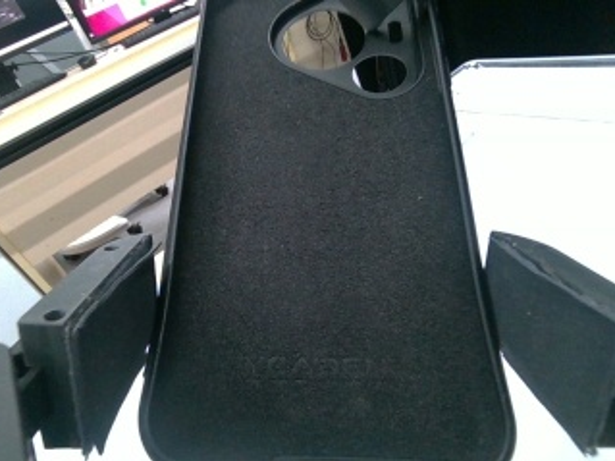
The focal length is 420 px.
Query: Work out how far the surface at x=588, y=348 is from the camera's viewpoint. Use millimetres. Digits only.
Result: 68
Query: Along the viewing direction, how far away is the surface at x=31, y=263? Use millimetres. Digits only.
Result: 1249
Query: Which is farther out, the surface at x=80, y=81 or the surface at x=53, y=425?
Result: surface at x=80, y=81
Query: Which sits closer to the camera, the surface at x=425, y=274 or the surface at x=116, y=51, in this frame?
Result: surface at x=425, y=274
Query: Need depth of the surface at x=511, y=429 from the camera. Use millimetres. Digits only.
Result: 78
Query: Between the surface at x=116, y=51 and the surface at x=80, y=81, how far is it? Use millimetres. Digits only.
Result: 267
